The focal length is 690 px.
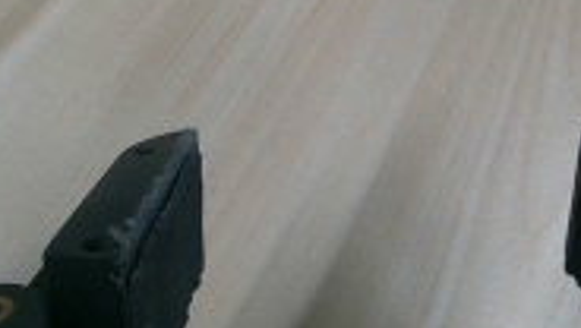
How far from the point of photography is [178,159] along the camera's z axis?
88 millimetres

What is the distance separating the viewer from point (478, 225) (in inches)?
5.92

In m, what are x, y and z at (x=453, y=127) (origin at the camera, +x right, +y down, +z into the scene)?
(0.038, -0.008, 0.158)

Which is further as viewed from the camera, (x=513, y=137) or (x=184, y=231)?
(x=513, y=137)

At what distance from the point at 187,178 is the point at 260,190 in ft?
0.189

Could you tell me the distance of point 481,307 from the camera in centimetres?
14.4

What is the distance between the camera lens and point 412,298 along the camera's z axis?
0.142 meters

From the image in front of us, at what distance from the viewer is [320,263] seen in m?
0.143

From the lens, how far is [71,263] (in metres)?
0.070

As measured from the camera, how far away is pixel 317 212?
0.147m

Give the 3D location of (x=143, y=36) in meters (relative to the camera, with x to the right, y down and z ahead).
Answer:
(-0.033, -0.029, 0.157)

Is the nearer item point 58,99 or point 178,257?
point 178,257

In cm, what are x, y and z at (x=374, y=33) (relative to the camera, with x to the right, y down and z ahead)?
(2.1, -3.2, 16.5)

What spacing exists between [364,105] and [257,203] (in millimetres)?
35

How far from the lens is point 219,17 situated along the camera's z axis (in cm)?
16.1

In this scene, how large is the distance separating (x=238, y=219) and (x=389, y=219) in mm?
33

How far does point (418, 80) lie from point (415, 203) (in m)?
0.031

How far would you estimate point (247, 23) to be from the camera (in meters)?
0.162

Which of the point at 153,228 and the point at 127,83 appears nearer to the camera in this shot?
the point at 153,228
